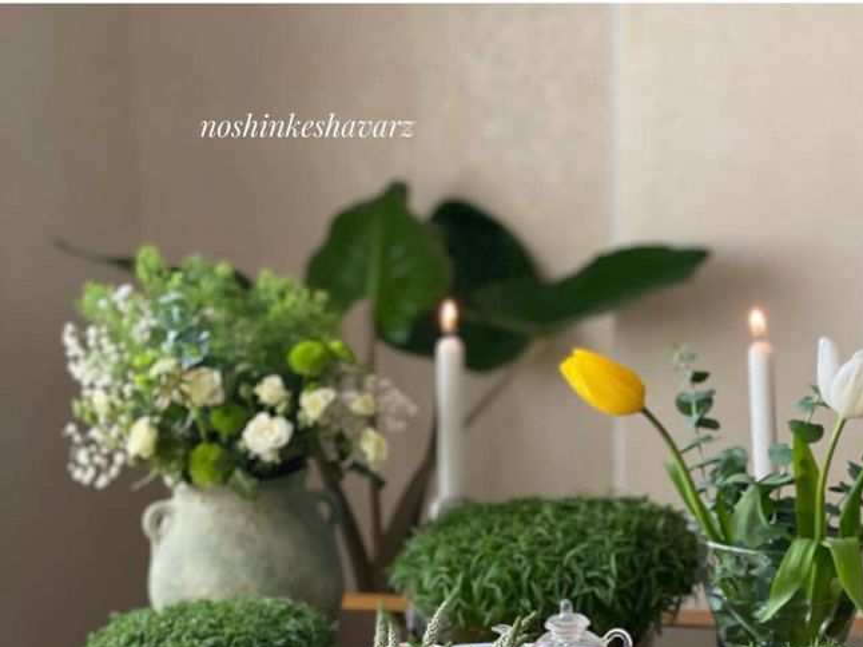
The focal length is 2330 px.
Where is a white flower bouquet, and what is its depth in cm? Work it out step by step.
Pixel: (221, 381)
Endpoints: (68, 357), (413, 411)
Apparent size = sqrt((413 - 68)**2 + (411 - 357)**2) = 349 px
Real size ~ 31.6 cm
Depth = focal length * real size / apparent size = 2330 * 31.6 / 349 = 211.0 cm
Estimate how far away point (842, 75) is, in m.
2.63
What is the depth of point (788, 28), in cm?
262.7
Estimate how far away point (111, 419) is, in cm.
211.5
